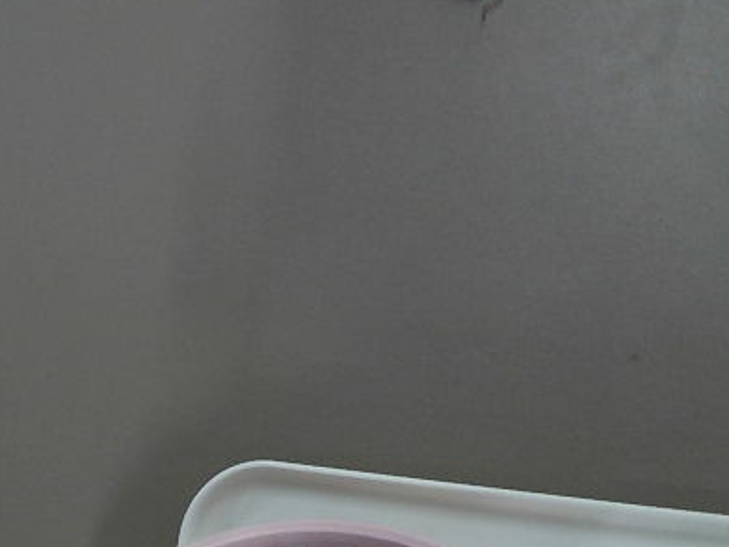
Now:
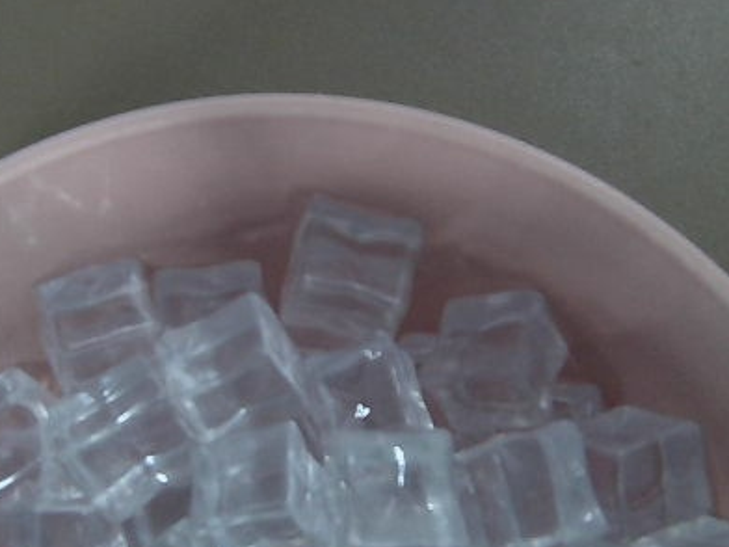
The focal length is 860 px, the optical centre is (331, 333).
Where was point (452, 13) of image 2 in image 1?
[364, 349]
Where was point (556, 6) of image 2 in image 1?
[431, 327]
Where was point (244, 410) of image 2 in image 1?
out of view
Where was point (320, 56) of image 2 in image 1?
[285, 399]
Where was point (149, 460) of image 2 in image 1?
out of view
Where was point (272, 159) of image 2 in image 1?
[250, 544]
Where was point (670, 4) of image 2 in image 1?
[505, 307]
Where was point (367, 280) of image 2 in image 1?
out of view
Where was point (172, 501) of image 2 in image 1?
out of view
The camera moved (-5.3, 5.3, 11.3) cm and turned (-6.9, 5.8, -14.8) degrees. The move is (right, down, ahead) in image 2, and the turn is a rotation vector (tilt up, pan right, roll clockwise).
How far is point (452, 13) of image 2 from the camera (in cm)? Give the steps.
Match in image 1: (364, 349)
Lens distortion: small
With the camera's turn undone = (364, 349) rotated by (6.9, -5.8, 14.8) degrees = (286, 243)
Parallax in y = 243 − 13 = 230 px
Pixels from centre = 243 − 333 = -90 px
Depth = (focal length × move down − pixels from centre × move ahead) / parallax = (860 × 5.3 − (-90) × 11.3) / 230 = (4558 − (-1017)) / 230 = 5575 / 230 = 24.2 cm
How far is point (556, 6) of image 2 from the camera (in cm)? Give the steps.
Match in image 1: (431, 327)
Lens distortion: small
With the camera's turn undone = (431, 327) rotated by (6.9, -5.8, 14.8) degrees = (356, 239)
Parallax in y = 239 − 6 = 233 px
Pixels from centre = 239 − 333 = -94 px
Depth = (focal length × move down − pixels from centre × move ahead) / parallax = (860 × 5.3 − (-94) × 11.3) / 233 = (4558 − (-1062.2)) / 233 = 5620.2 / 233 = 24.1 cm
